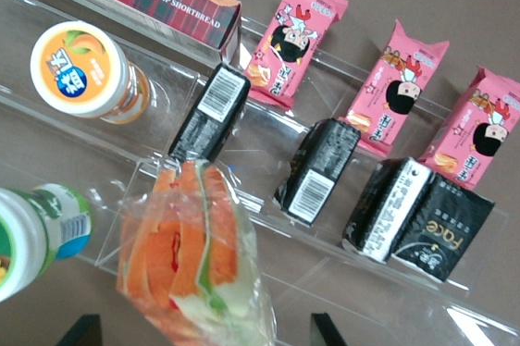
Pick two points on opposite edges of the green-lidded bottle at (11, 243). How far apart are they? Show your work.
Actual size ≈ 4.9 cm
Opposite edges: (9, 189), (13, 294)
Size in pixels = √((13 − 9)² + (294 − 189)²) = 105 px
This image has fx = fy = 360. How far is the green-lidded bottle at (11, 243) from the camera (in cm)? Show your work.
Distance = focal length × actual size / size in pixels = 360 × 4.9 / 105 = 16.8 cm
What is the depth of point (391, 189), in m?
0.247
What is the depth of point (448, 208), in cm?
27.0
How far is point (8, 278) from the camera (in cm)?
16.0
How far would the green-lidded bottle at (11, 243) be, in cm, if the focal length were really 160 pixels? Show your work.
Distance = focal length × actual size / size in pixels = 160 × 4.9 / 105 = 7.5 cm
